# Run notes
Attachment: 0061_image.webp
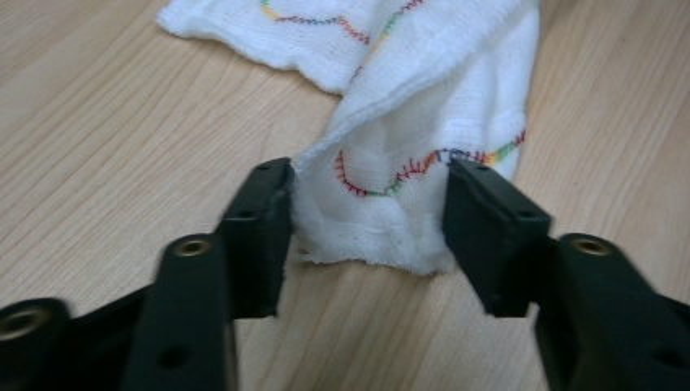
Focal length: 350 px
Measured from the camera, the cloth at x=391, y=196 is 10.1 cm away.
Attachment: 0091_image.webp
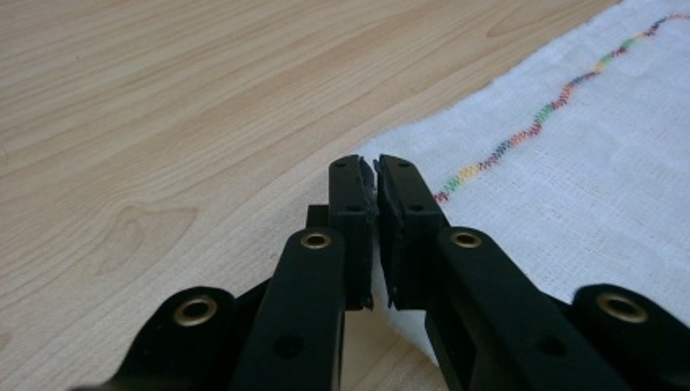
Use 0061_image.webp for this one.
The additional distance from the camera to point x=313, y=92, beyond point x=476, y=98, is 3.5 cm.
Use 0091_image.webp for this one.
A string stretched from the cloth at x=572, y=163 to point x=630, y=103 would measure 5.6 cm.
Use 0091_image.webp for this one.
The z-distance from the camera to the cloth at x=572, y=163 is 15.3 cm.
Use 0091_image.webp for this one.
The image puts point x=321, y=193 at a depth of 13.8 cm.
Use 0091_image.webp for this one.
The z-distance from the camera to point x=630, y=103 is 17.3 cm.
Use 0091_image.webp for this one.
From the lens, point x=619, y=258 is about 13.2 cm away.
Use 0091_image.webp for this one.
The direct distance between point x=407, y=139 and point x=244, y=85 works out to 7.9 cm.
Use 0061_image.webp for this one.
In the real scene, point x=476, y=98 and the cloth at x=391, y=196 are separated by 3.8 cm, point to point.
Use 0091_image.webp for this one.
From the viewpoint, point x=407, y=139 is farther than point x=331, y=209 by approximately 6.9 cm.
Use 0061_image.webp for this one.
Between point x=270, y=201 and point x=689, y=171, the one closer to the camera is point x=270, y=201.
